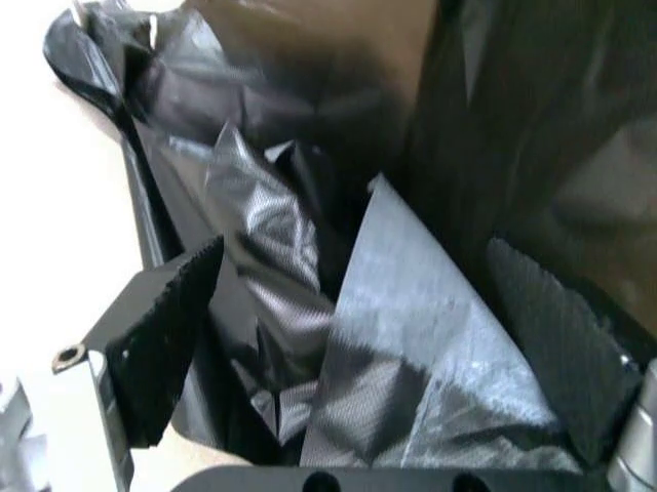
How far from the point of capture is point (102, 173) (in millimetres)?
211

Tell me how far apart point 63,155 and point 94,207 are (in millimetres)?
30

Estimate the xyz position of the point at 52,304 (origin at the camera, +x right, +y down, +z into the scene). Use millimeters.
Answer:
(-153, 24, 183)

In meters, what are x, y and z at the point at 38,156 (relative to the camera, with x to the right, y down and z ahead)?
(-0.171, -0.041, 0.194)

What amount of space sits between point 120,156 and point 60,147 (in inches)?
1.26

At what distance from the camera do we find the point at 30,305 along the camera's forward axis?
0.177 m

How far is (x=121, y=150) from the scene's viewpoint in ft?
0.718

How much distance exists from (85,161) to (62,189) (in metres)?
0.019

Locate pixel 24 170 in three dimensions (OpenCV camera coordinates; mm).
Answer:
(-174, -33, 188)

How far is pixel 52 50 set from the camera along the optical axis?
20.8 cm

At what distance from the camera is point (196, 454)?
19.9cm

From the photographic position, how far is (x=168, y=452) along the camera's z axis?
196mm

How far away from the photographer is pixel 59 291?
18.6cm

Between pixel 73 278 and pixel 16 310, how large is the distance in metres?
0.027

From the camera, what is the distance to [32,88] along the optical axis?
0.201 meters

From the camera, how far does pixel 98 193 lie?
0.208m

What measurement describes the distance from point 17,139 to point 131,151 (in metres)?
0.059

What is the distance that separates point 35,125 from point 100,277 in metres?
0.078
